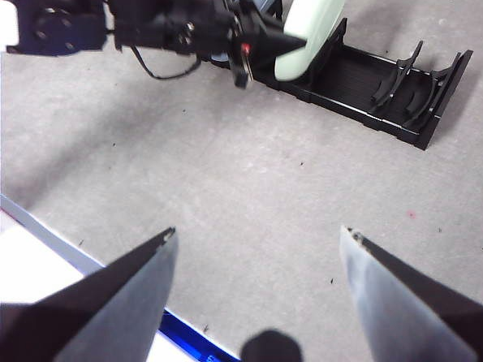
Lateral avoidance of the rack at pixel [390, 95]: which direction should the gripper move? Format: JSON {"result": "left"}
Which side of the image would the rack at pixel [390, 95] move toward on its way to the blue strip at pixel [187, 337], the left or the right? Format: JSON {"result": "left"}
which way does the blue strip at pixel [187, 337] move in the image to get to the rack at pixel [390, 95], up or down? Format: JSON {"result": "up"}
